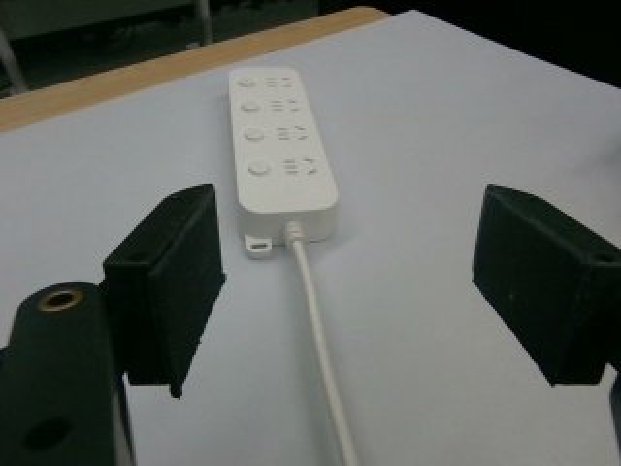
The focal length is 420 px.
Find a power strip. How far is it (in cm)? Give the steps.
Location: (288, 191)
Opposite edges: (234, 164), (325, 157)
Size in pixels = √((325 - 234)² + (164 - 157)²) = 91 px
Physical size ≈ 6.7 cm
Depth = focal length × physical size / size in pixels = 420 × 6.7 / 91 = 30.9 cm
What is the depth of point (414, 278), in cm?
28.1
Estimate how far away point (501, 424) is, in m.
0.217
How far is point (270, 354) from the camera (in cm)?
23.7
